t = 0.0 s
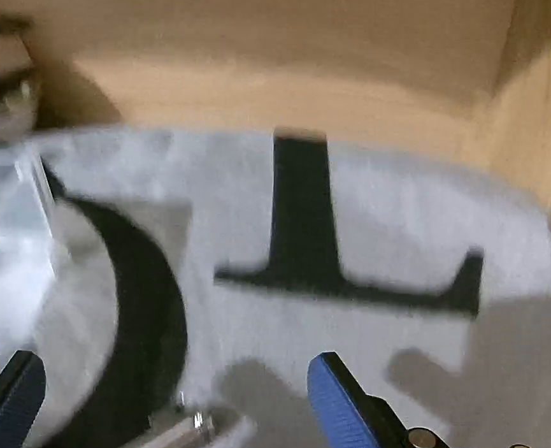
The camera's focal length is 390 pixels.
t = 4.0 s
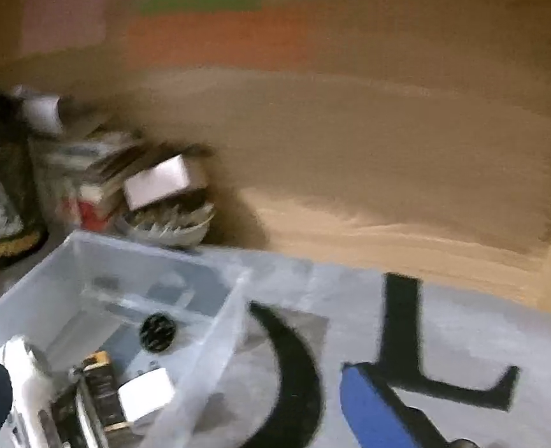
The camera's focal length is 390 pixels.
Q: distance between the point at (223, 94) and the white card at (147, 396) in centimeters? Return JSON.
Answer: {"answer_cm": 32.3}
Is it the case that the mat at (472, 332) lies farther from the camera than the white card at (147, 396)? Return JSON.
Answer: {"answer": true}
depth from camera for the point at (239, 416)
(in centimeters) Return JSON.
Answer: {"answer_cm": 25.6}
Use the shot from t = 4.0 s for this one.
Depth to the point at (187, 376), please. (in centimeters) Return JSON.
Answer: {"answer_cm": 19.8}
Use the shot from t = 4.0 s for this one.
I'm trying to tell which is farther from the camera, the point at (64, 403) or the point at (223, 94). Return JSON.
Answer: {"answer": "point at (223, 94)"}
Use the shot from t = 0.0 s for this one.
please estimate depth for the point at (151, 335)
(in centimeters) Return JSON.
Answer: {"answer_cm": 18.0}
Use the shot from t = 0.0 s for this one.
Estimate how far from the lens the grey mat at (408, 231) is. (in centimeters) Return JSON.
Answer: {"answer_cm": 25.1}
